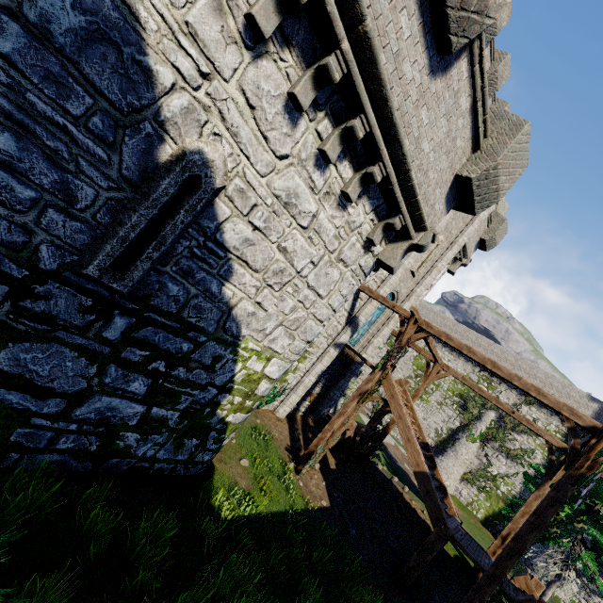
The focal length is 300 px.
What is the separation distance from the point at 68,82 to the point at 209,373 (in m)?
4.91

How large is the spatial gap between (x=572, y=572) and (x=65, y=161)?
2120 centimetres

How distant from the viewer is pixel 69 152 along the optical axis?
11.2 feet

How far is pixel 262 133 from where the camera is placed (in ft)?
15.0

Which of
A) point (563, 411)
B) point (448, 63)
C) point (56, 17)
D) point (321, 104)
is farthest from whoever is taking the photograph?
point (563, 411)

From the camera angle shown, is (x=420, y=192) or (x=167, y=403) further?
(x=420, y=192)

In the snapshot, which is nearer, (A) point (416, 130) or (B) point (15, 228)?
(B) point (15, 228)

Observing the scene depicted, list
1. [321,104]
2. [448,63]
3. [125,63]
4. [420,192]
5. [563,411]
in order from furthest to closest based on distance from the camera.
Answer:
[563,411]
[420,192]
[448,63]
[321,104]
[125,63]

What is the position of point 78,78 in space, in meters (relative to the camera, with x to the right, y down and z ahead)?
(-2.37, -2.37, 3.20)

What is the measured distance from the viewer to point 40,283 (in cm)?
384

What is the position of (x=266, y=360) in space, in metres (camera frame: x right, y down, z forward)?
(-0.83, 1.38, 7.08)

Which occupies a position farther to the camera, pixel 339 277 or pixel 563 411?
pixel 563 411

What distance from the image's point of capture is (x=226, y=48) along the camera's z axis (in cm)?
383

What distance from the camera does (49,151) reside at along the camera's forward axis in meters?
3.33

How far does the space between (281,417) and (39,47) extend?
48.6 feet

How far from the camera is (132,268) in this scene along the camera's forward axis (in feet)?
14.0

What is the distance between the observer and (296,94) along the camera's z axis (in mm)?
4406

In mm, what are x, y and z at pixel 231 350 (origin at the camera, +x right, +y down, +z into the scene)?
(-1466, 1033, 6297)

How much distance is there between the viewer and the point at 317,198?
18.9 feet

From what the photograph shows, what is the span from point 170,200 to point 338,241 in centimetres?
361

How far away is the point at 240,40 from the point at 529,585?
17224 mm

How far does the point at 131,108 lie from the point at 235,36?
5.29 feet

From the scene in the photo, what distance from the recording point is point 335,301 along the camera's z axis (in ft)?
24.8
